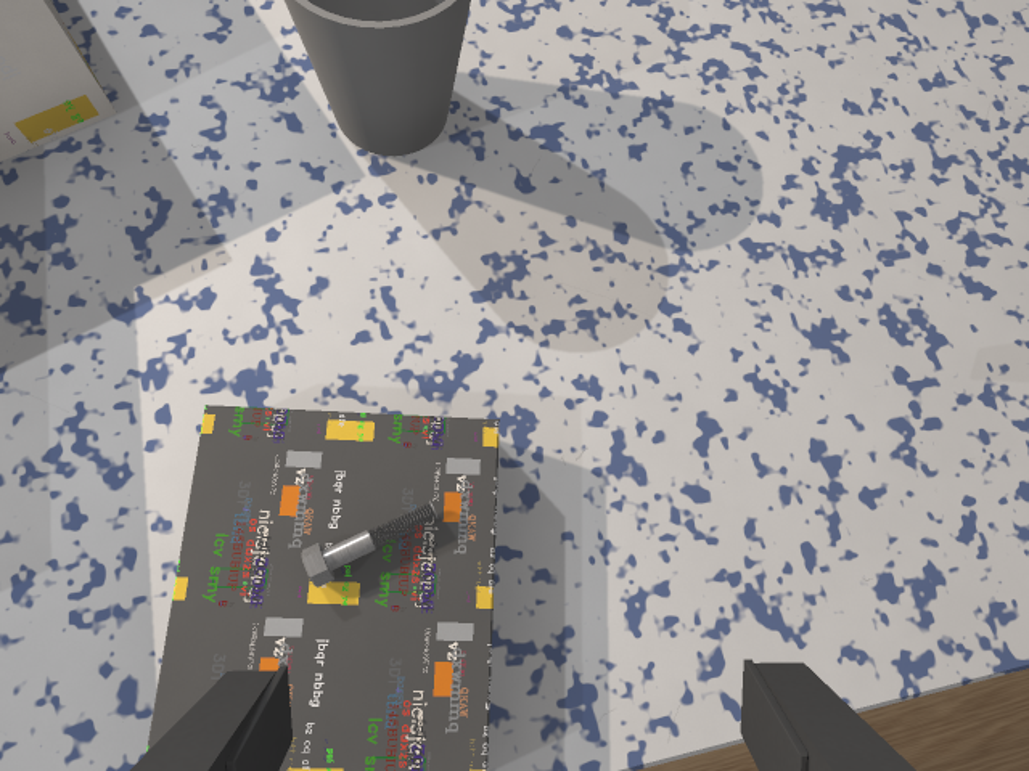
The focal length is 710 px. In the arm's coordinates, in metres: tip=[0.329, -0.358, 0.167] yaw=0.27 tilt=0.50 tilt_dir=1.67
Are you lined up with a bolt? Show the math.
Bolt: pixel (360, 545)
Going straight down, the gripper lands at: (472, 649)
Error right in the image ≈ -0.040 m
Error up in the image ≈ 0.036 m
Image right, in the arm's axes = (cos(yaw), sin(yaw)) = (cos(0.27), sin(0.27)) = (0.964, 0.267)
Image up, in the arm's axes = (-sin(yaw), cos(yaw)) = (-0.267, 0.964)
Move = error right × image right + error up × image up = -0.040 × (0.964, 0.267) + 0.036 × (-0.267, 0.964) = (-0.048, 0.024) m
Goal = tip + move = (0.329, -0.358) + (-0.048, 0.024) = (0.281, -0.334) m
Distance to move = √((-0.048)² + 0.024²) = 0.054 m
Lined up (within 0.02 m)? 0.054 ≥ 0.02, so no
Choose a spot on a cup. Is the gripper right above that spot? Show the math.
Cup: pixel (385, 66)
Going straight down, the gripper lands at: (472, 649)
Error right in the image ≈ -0.037 m
Error up in the image ≈ 0.220 m
Image right, in the arm's axes = (cos(yaw), sin(yaw)) = (cos(0.27), sin(0.27)) = (0.964, 0.267)
Image up, in the arm's axes = (-sin(yaw), cos(yaw)) = (-0.267, 0.964)
Move = error right × image right + error up × image up = -0.037 × (0.964, 0.267) + 0.220 × (-0.267, 0.964) = (-0.094, 0.202) m
Goal = tip + move = (0.329, -0.358) + (-0.094, 0.202) = (0.235, -0.156) m
Distance to move = √((-0.094)² + 0.202²) = 0.223 m
Lined up (within 0.02 m)? 0.223 ≥ 0.02, so no
